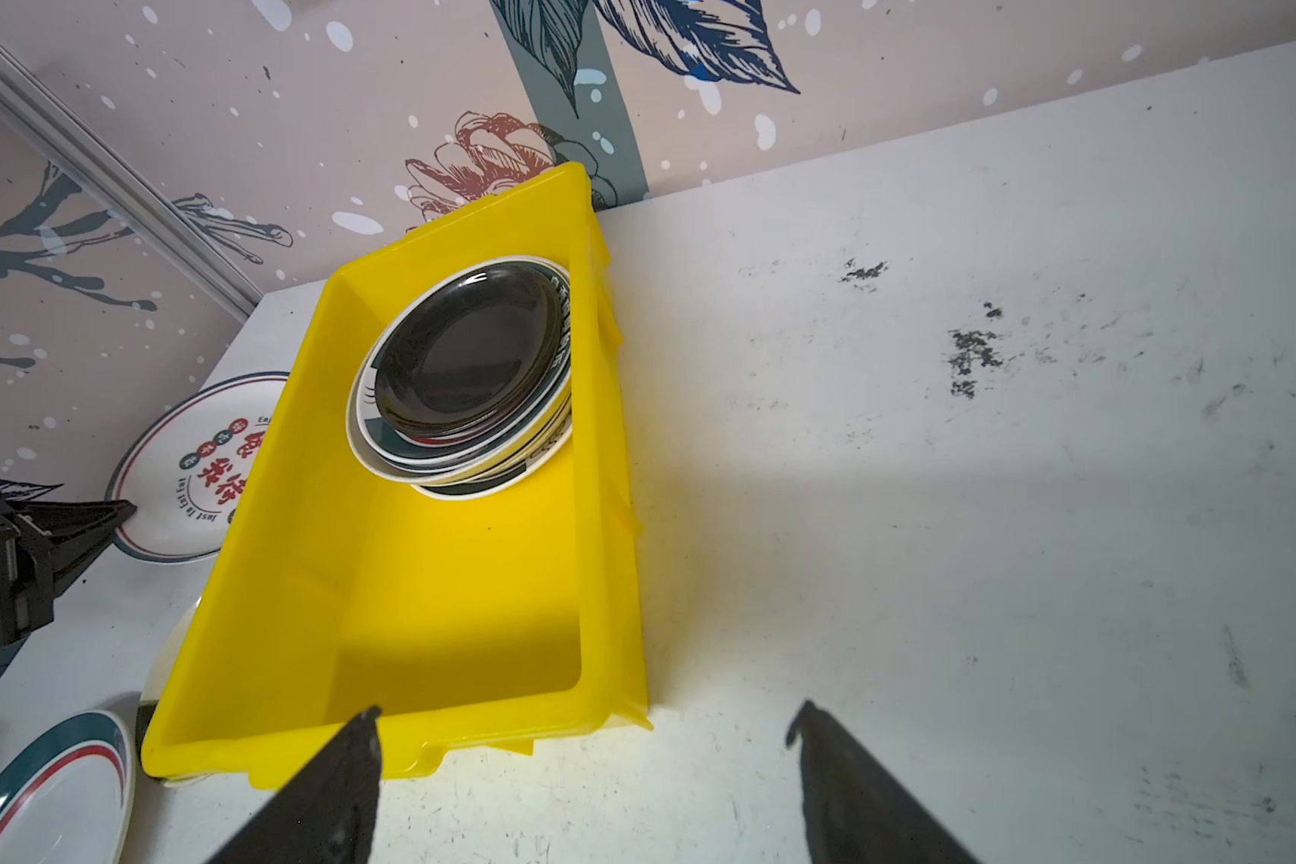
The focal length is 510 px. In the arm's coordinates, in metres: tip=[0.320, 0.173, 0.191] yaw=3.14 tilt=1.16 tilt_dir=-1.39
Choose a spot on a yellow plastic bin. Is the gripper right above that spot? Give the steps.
Yellow plastic bin: pixel (445, 611)
Spot straight below the gripper: (744, 808)
Error right in the picture: about -0.173 m
Error up in the picture: about 0.107 m
Picture right, in the arm's axes = (cos(yaw), sin(yaw)) = (cos(3.14), sin(3.14)) = (-1.000, 0.002)
Picture up, in the arm's axes = (-sin(yaw), cos(yaw)) = (-0.002, -1.000)
Move = error right * picture right + error up * picture up = -0.173 * (-1.000, 0.002) + 0.107 * (-0.002, -1.000) = (0.173, -0.107) m
Target = tip + move = (0.320, 0.173) + (0.173, -0.107) = (0.493, 0.066) m
Distance to move = sqrt(0.173^2 + (-0.107)^2) = 0.203 m
Lined up (within 0.02 m)? 0.203 >= 0.02, so no
